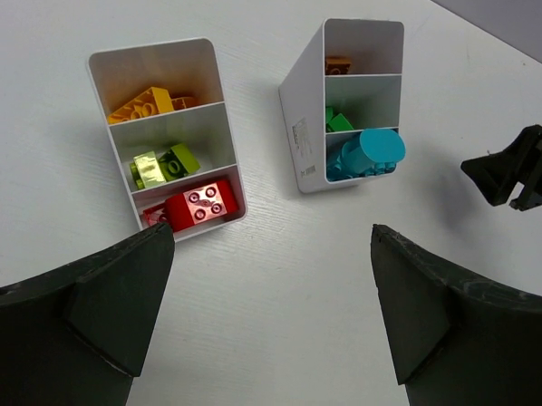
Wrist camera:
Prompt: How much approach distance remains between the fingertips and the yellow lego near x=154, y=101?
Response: Around 7.1 inches to go.

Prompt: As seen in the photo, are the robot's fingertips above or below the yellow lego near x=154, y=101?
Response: The robot's fingertips appear below the yellow lego near x=154, y=101 in the photo.

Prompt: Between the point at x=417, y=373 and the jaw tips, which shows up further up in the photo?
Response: In the photo, the jaw tips appear further up.

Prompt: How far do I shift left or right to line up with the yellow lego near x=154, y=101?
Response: That's 4.4 inches left.

